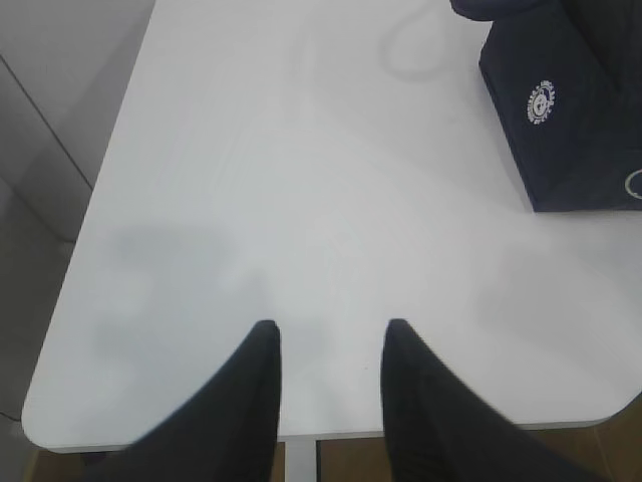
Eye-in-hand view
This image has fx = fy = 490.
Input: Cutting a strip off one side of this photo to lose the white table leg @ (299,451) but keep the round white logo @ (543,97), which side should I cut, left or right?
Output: left
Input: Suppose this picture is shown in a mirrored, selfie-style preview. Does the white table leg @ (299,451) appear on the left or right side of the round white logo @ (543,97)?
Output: right
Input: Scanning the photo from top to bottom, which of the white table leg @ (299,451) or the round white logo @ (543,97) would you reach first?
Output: the round white logo
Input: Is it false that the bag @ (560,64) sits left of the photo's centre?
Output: yes
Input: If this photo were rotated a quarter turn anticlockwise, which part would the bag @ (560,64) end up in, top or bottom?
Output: top
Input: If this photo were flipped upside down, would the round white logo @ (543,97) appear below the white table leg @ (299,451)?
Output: yes
